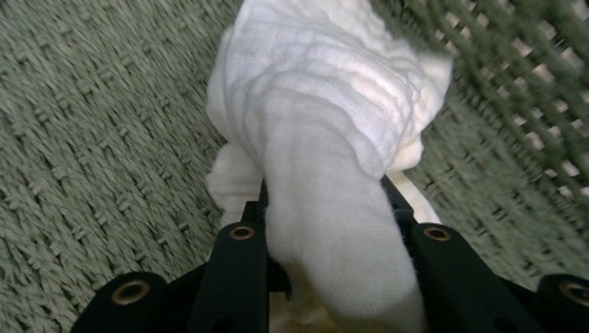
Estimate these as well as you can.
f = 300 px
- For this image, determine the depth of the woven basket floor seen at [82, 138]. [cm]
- 13.3 centimetres
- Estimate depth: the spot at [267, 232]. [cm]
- 7.5 centimetres
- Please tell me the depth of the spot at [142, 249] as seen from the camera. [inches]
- 5.0 inches
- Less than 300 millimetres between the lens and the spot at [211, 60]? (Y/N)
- Y
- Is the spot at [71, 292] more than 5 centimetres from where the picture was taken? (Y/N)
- Y
